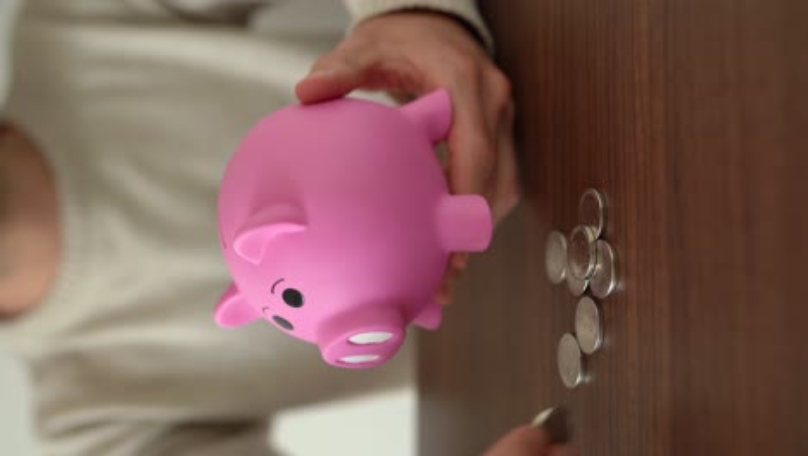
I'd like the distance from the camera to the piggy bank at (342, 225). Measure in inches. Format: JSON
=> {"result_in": 18.3}
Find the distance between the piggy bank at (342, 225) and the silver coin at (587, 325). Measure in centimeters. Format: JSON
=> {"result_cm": 11.6}
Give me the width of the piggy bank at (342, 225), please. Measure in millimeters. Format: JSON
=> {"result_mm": 100}
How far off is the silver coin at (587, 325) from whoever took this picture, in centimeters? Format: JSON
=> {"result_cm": 49.4}
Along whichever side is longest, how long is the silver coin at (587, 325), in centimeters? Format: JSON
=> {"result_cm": 2.4}
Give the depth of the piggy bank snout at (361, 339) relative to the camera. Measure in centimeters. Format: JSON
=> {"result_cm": 47.7}
